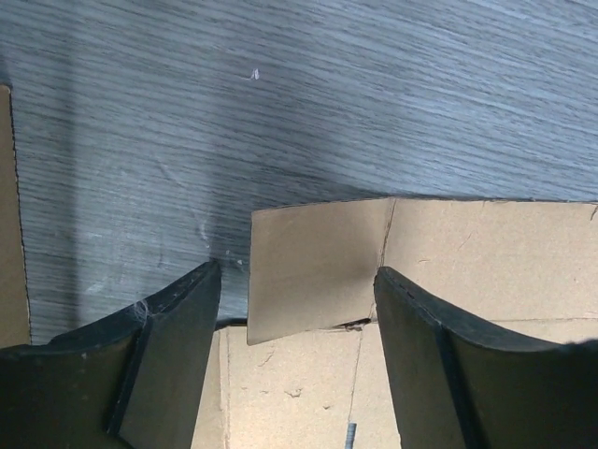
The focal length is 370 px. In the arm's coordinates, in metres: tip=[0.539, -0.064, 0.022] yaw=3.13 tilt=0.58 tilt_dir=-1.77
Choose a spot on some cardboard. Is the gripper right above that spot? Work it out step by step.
Cardboard: pixel (13, 290)
Spot straight below the gripper: (293, 264)
Offset right in the image ~ -0.106 m
Offset up in the image ~ -0.003 m
Image right, in the arm's axes = (cos(yaw), sin(yaw)) = (cos(3.13), sin(3.13)) = (-1.000, 0.012)
Image up, in the arm's axes = (-sin(yaw), cos(yaw)) = (-0.012, -1.000)
Move = offset right * image right + offset up * image up = -0.106 * (-1.000, 0.012) + (-0.003) * (-0.012, -1.000) = (0.106, 0.002) m
Goal = tip + move = (0.539, -0.064) + (0.106, 0.002) = (0.645, -0.062) m
Distance to move = sqrt(0.106**2 + 0.002**2) = 0.106 m
Lined up (within 0.02 m)? 0.106 >= 0.02, so no
